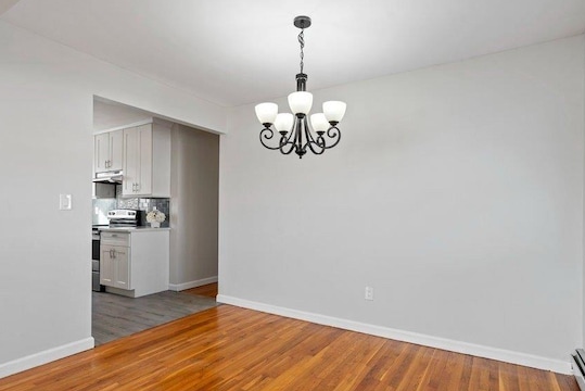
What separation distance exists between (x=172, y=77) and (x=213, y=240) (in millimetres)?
2858

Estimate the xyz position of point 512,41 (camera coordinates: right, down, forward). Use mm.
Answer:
(1686, -1172, 2769)

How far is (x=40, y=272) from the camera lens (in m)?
2.71

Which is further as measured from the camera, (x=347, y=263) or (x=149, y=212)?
(x=149, y=212)

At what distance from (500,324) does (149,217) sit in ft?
15.0

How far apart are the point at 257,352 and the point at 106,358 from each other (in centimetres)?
119

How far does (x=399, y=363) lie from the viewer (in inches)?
109

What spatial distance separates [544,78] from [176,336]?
3772 millimetres

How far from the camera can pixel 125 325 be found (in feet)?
11.8

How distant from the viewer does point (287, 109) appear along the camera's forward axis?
13.5 ft

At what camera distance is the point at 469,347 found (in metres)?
2.95

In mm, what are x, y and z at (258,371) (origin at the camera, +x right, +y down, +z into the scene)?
(-247, 1296, 2582)

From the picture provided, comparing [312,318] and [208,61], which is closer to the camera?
[208,61]

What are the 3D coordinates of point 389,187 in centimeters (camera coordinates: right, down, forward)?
(92, -7, 340)

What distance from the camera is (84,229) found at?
9.87 feet

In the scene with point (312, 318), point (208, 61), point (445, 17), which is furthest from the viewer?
point (312, 318)

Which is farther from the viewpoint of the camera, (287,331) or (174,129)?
(174,129)

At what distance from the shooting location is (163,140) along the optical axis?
5.30 m

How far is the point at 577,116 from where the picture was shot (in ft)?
8.62

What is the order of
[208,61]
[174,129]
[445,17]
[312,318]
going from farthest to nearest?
[174,129], [312,318], [208,61], [445,17]

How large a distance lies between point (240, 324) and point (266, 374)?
117cm

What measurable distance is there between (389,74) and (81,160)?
9.29 feet

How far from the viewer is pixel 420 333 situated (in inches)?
125
